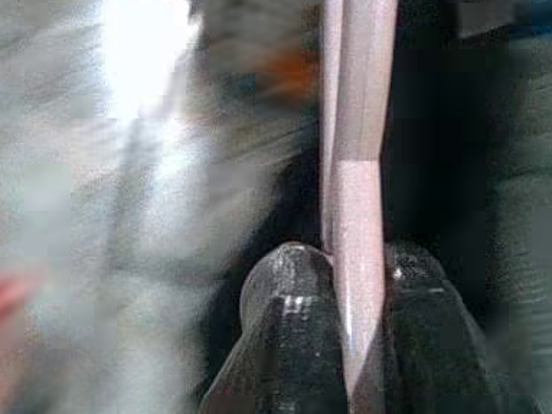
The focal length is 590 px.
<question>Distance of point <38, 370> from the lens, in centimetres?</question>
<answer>About 91.2 centimetres from the camera.</answer>
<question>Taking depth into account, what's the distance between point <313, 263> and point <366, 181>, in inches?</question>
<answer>approx 0.5 inches</answer>
